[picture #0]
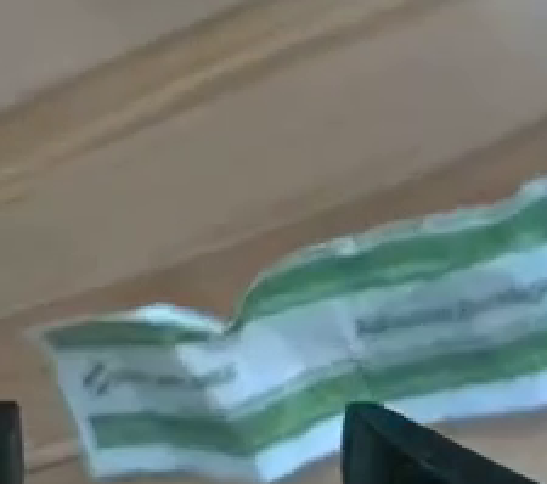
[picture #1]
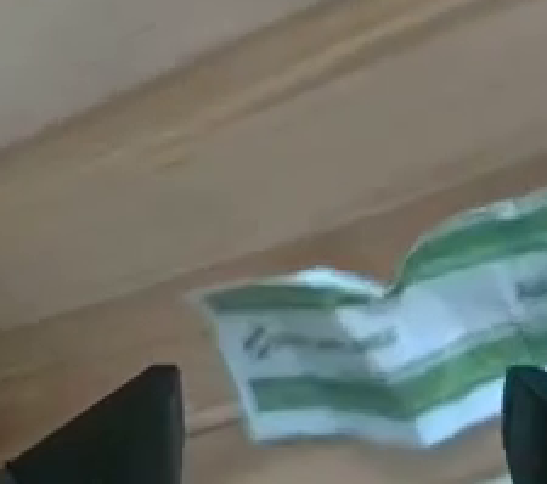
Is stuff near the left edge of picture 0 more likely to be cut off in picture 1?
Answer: no
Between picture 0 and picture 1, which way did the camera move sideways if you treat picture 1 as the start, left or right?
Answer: right
